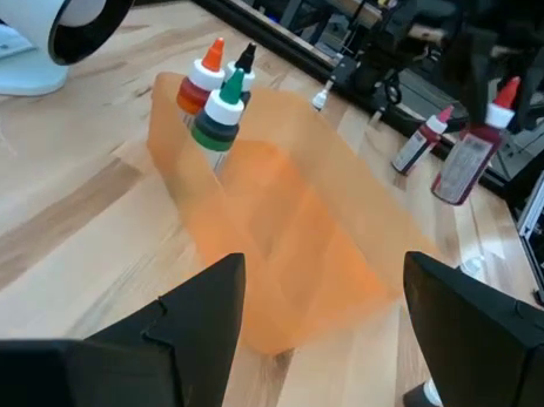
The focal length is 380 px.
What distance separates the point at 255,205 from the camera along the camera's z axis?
0.381m

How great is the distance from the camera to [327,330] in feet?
1.012

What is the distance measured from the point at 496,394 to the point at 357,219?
34.2 cm

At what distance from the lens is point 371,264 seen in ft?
1.279

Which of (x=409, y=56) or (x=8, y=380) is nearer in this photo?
(x=8, y=380)

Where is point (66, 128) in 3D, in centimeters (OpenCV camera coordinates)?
(-18.1, -6.6, 34.5)

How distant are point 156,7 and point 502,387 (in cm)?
71.5

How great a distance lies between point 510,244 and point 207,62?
558 millimetres

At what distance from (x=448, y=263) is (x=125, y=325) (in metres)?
0.476

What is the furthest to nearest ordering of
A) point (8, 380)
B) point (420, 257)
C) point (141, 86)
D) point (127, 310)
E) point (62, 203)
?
point (141, 86), point (62, 203), point (127, 310), point (420, 257), point (8, 380)

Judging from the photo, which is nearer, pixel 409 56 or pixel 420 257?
pixel 420 257

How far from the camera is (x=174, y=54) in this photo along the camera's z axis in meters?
0.543

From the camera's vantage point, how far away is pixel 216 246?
0.284 meters

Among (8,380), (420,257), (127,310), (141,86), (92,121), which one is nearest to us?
(8,380)

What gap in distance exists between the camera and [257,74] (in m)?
0.629

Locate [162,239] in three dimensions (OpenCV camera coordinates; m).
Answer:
(-0.085, 0.028, 0.302)

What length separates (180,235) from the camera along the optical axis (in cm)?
31.4

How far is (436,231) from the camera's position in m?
0.514

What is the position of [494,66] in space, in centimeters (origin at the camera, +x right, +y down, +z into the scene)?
(21.1, -13.1, 34.8)

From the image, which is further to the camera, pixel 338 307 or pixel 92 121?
pixel 92 121

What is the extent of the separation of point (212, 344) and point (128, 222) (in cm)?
24.4

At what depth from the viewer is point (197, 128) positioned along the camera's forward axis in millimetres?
305

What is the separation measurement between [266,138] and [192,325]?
1.372 ft
